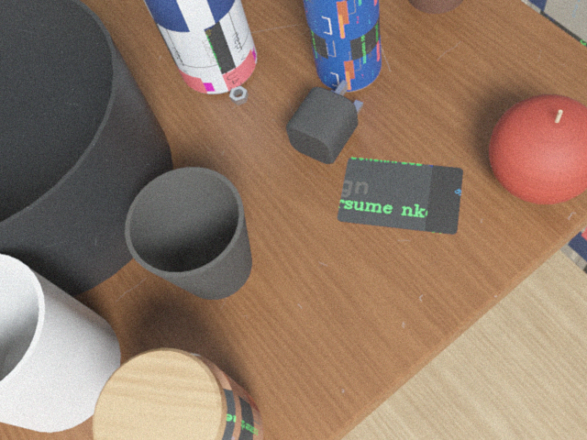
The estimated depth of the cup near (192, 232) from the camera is 45.6cm.
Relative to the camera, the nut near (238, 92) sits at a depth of 52.0cm.
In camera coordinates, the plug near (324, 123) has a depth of 45.3cm.
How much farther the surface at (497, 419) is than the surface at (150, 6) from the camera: 71.6cm.
